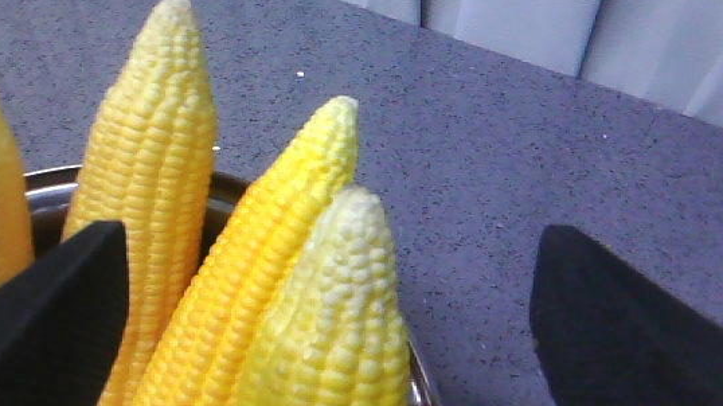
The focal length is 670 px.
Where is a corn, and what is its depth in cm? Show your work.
Pixel: (144, 176)
Edges: (71, 212), (201, 232)
Span in the image = sqrt((201 - 71)**2 + (232 - 212)**2) = 132 px
True span ~ 4.2 cm
Distance = focal length * true span / span in the image = 670 * 4.2 / 132 = 21.3 cm
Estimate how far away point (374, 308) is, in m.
0.153
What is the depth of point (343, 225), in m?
0.152
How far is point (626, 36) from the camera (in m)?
0.479
